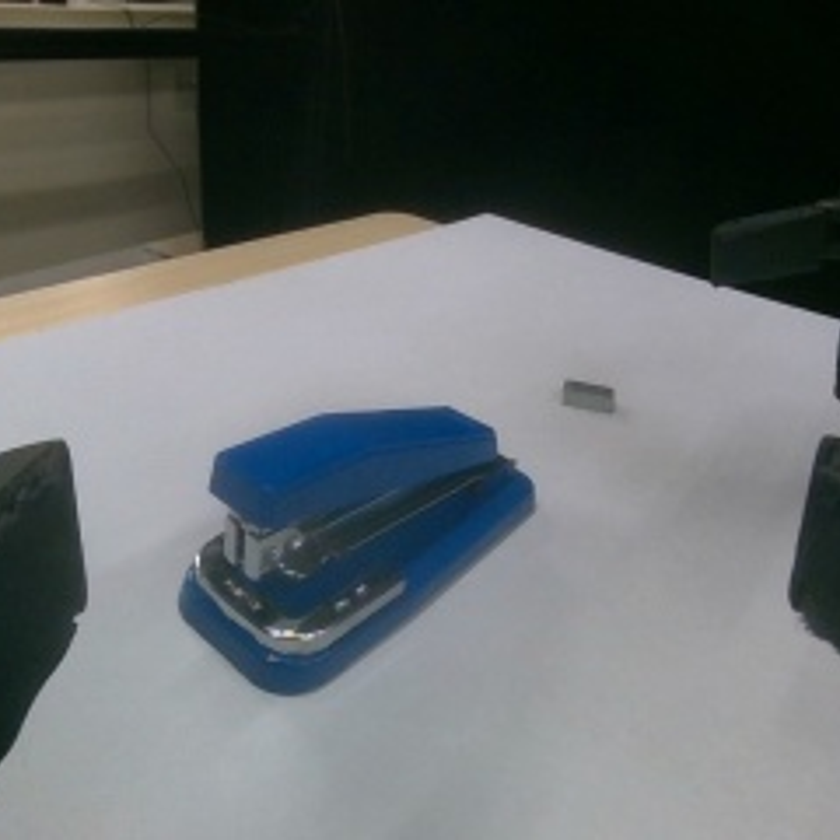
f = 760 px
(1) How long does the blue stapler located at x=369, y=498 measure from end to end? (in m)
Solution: 0.113 m
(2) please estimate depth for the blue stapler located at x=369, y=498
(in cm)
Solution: 22.4 cm
